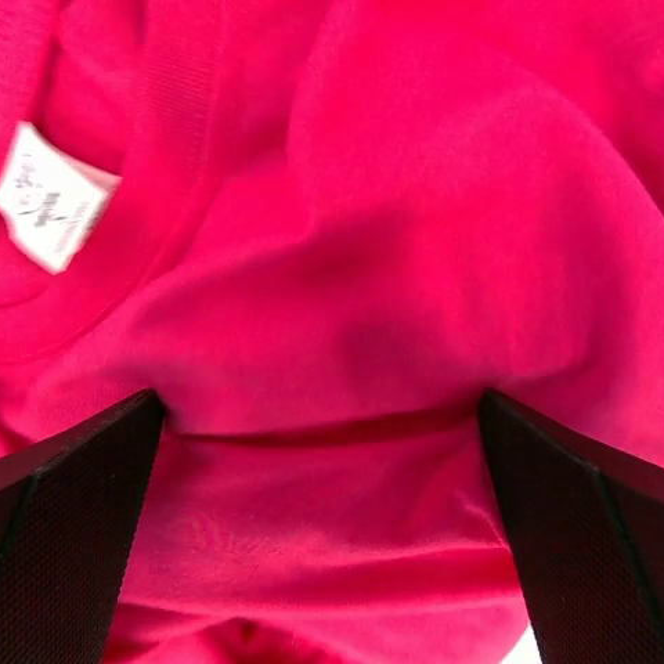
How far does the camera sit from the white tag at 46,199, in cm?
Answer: The camera is 13.3 centimetres from the white tag at 46,199.
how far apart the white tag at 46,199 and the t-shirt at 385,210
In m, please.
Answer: Estimated: 0.084 metres.
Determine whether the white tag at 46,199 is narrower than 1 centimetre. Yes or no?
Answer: no
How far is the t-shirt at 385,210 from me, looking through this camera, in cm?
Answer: Approximately 12.4 centimetres.
